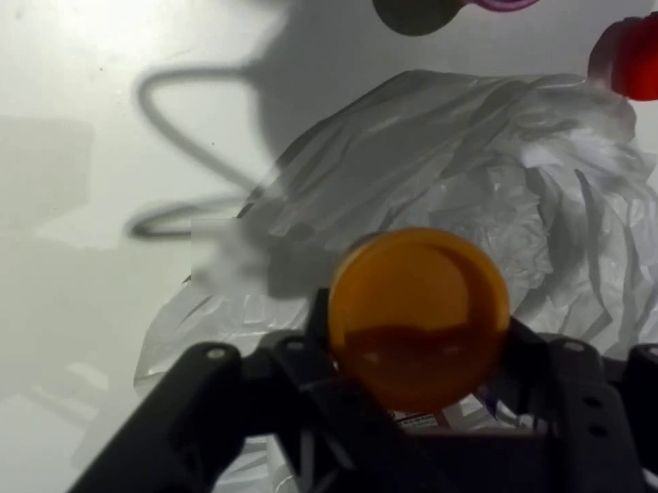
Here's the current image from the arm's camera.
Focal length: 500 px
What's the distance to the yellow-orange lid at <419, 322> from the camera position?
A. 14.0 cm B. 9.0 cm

A.

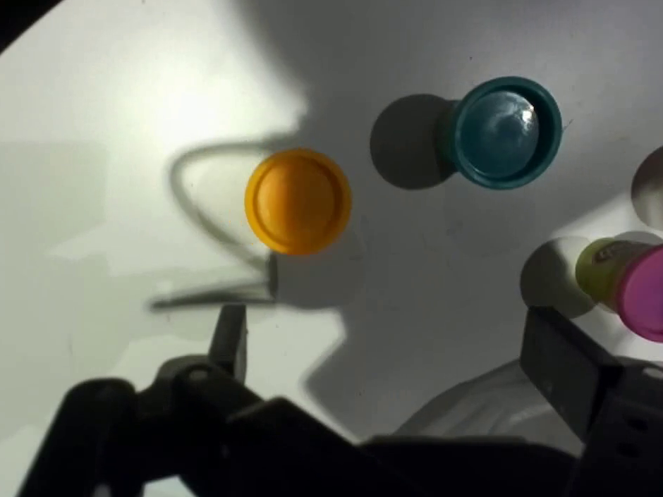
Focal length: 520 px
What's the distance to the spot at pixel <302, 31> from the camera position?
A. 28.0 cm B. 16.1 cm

A.

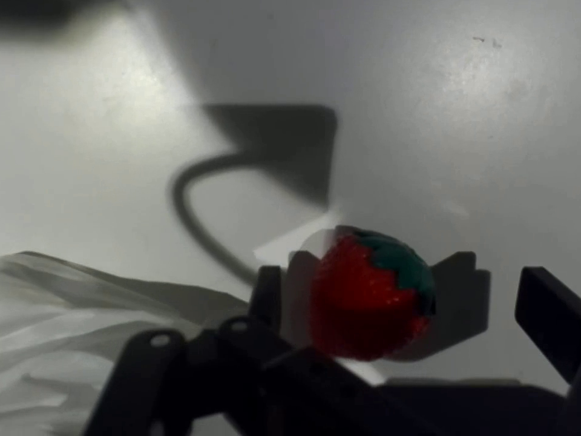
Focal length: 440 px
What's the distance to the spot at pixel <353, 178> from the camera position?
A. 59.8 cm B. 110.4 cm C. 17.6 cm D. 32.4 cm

C.

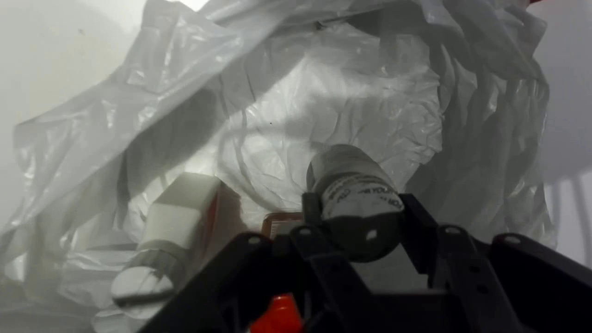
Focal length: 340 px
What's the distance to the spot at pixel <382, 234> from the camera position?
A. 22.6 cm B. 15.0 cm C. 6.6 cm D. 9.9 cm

B.

